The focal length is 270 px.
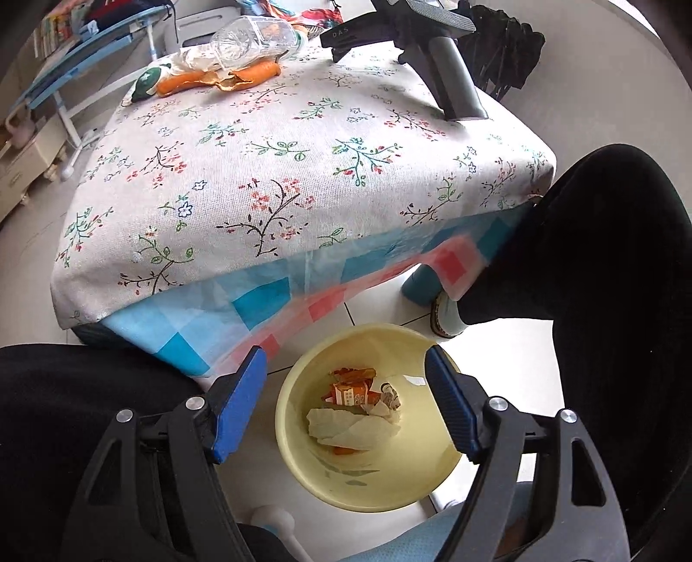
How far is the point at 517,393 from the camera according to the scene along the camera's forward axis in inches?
21.03

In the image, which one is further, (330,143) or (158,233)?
(330,143)

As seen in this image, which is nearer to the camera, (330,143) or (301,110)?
(330,143)

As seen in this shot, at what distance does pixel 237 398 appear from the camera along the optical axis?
0.084 m

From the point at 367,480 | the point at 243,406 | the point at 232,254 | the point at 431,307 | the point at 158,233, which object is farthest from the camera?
the point at 431,307

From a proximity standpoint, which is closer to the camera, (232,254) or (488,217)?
(232,254)

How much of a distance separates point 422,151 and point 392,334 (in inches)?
8.22

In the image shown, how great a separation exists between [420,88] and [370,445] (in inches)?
21.27

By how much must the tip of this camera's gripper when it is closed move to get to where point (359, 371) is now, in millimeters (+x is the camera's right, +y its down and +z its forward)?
(27, 130, 340)

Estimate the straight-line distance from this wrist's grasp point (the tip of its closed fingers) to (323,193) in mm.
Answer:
89

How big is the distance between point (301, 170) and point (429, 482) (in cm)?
33.7

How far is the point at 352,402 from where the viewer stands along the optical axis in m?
0.452

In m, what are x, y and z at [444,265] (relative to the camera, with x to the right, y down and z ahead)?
(0.164, -0.025, 0.415)

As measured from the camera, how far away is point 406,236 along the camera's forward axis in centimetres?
23.8

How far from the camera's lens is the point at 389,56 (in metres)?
0.304

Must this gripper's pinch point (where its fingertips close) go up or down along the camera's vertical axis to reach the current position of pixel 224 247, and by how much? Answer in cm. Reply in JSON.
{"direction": "up", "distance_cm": 5.5}

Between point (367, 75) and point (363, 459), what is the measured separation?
569 mm

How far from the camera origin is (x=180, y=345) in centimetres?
19.5

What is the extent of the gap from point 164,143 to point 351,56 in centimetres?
29.4

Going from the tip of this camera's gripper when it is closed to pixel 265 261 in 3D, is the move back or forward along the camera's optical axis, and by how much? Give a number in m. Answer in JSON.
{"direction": "forward", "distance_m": 0.040}

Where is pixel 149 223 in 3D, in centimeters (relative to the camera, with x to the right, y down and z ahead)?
(-11.2, -3.3, 12.1)

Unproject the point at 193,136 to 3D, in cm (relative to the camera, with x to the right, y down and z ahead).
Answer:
(-11.7, -11.3, 16.2)

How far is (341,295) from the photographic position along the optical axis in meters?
0.337

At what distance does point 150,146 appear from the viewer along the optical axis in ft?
0.506

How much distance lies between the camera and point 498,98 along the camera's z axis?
34.33 inches

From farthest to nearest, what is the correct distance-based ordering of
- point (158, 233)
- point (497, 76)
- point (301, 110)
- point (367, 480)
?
point (497, 76) → point (367, 480) → point (301, 110) → point (158, 233)

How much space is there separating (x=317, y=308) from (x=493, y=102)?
14.57 inches
